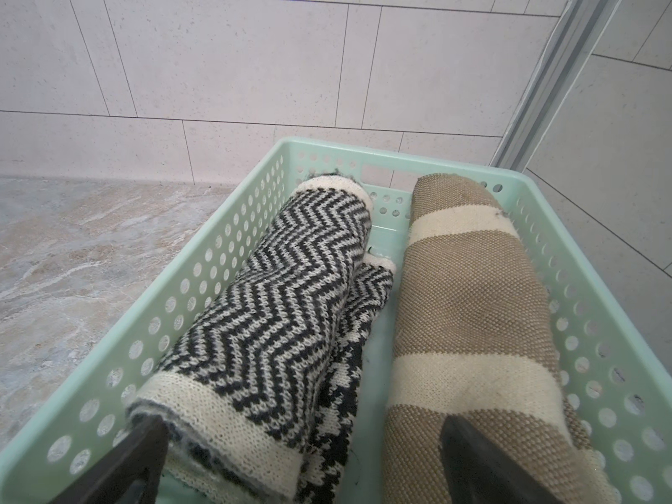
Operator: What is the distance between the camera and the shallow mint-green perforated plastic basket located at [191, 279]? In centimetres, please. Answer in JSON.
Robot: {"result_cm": 16.4}
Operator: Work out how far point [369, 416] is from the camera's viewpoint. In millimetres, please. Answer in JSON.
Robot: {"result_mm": 187}
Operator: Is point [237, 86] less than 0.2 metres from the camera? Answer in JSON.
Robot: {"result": false}
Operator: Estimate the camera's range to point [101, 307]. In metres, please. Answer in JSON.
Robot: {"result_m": 0.223}
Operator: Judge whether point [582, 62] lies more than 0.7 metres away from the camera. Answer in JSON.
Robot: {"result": false}
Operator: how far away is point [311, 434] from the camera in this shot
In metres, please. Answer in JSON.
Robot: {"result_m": 0.152}
